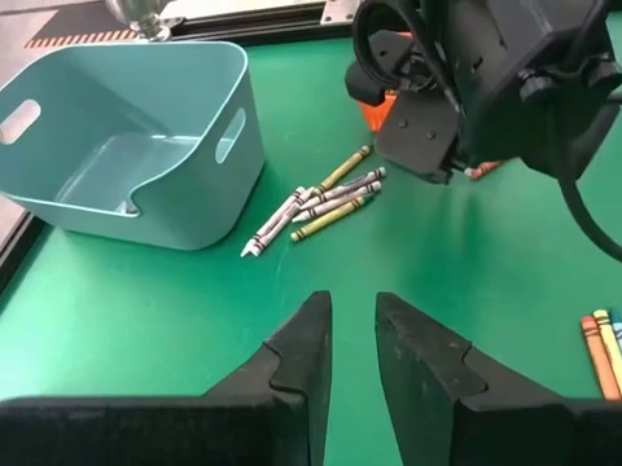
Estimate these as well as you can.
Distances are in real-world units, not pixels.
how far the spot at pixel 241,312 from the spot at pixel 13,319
23.9 centimeters
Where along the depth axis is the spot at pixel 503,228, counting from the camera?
35.8 centimeters
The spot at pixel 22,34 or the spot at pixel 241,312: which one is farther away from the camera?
the spot at pixel 22,34
